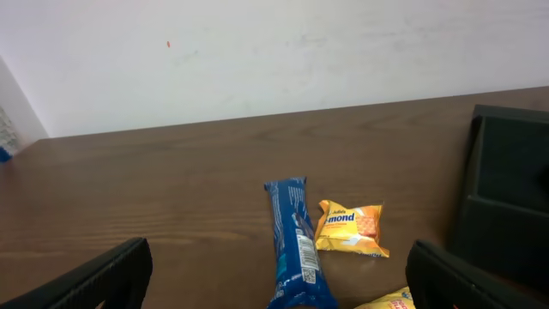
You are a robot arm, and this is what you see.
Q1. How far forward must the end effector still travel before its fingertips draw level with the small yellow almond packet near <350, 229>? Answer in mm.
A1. Approximately 146 mm.

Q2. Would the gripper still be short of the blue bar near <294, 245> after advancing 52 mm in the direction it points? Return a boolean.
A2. true

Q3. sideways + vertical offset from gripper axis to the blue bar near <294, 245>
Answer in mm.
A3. To center the blue bar near <294, 245> on the tool axis, the gripper moves 17 mm right and 112 mm down.

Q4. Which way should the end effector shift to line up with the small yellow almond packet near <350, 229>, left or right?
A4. Right, I think.

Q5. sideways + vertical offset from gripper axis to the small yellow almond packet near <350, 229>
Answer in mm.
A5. It's 74 mm right and 116 mm down in the gripper's frame.

